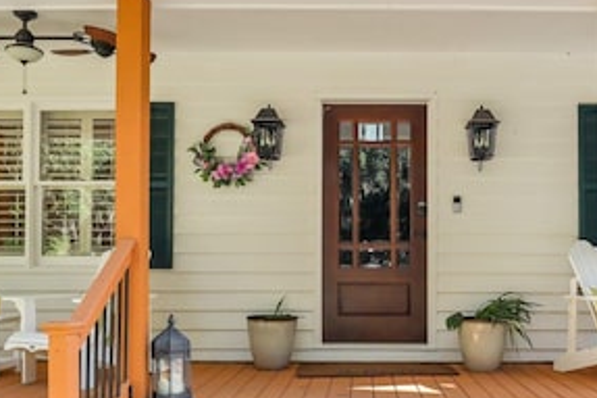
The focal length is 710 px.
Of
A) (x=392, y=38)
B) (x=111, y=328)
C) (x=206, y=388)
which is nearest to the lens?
(x=111, y=328)

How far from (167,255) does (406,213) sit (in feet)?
5.93

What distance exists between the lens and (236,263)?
17.6ft

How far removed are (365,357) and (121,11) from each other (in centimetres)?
288

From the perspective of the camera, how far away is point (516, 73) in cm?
530

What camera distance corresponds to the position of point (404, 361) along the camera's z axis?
5.15 metres

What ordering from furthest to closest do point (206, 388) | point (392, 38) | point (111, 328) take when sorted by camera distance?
point (392, 38) > point (206, 388) > point (111, 328)

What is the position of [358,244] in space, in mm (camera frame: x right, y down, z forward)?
(468, 353, 5349)

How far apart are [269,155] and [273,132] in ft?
0.57

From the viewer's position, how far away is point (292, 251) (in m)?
5.33

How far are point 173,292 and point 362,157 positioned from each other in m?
1.75

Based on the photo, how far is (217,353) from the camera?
531 cm

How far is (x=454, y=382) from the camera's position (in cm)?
429

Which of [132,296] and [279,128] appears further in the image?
[279,128]

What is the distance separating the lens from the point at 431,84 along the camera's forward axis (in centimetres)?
533

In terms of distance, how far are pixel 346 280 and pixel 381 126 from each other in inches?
47.3

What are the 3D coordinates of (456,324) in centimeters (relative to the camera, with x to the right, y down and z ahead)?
(112, 88, 487)

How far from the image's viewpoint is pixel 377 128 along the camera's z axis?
214 inches

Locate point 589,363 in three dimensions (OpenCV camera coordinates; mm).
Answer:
(1862, 1047, 4292)

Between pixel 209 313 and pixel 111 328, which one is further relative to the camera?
pixel 209 313

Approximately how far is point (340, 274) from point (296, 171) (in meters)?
0.83

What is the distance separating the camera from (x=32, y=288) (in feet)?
18.2
